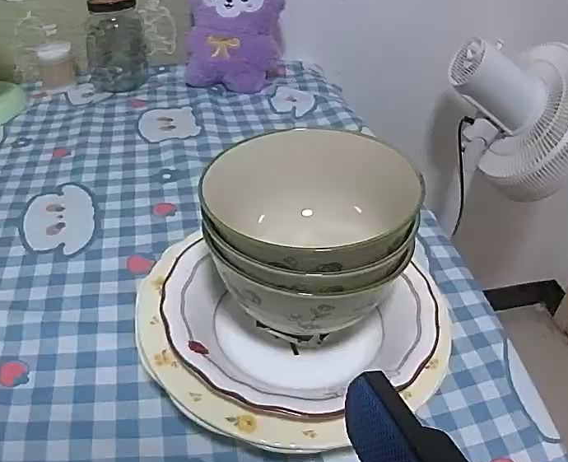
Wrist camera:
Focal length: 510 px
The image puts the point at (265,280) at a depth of 25 centimetres.
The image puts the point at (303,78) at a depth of 76 centimetres.
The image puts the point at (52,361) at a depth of 32 centimetres.
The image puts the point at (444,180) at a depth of 107 centimetres.
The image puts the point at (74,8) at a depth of 69 centimetres.
